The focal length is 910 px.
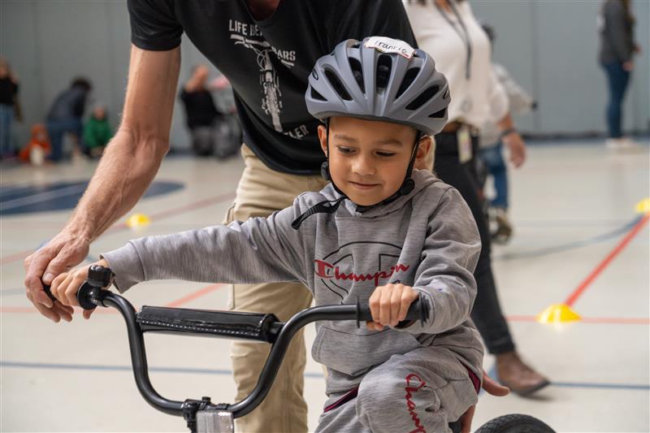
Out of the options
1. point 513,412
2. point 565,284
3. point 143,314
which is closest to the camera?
point 143,314

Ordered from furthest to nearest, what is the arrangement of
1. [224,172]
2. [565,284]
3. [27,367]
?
1. [224,172]
2. [565,284]
3. [27,367]

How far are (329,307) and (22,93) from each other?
1908cm

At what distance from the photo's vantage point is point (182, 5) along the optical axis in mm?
2451

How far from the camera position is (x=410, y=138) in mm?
2027

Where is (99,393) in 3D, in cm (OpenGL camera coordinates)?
(-101, -79, -405)

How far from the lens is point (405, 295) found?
1599 millimetres

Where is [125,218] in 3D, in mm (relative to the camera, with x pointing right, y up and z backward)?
(-1997, -16, -9086)

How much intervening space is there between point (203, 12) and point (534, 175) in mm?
8889

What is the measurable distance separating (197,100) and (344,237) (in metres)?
13.8

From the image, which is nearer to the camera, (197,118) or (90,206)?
(90,206)

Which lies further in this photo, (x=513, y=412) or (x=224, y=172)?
(x=224, y=172)

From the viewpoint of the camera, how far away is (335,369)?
6.70 feet

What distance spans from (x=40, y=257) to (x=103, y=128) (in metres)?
15.4

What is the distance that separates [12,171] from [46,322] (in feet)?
36.2

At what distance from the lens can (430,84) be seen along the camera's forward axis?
6.65 feet

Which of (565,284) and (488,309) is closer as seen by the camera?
(488,309)

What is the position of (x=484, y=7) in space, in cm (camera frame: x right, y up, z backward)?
(275, 360, -1564)

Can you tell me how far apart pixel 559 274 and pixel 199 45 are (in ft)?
12.7

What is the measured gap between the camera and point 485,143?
22.3 feet

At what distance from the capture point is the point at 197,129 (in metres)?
15.9

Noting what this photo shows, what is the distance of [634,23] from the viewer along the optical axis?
12.5m

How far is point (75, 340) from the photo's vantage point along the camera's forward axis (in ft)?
16.1
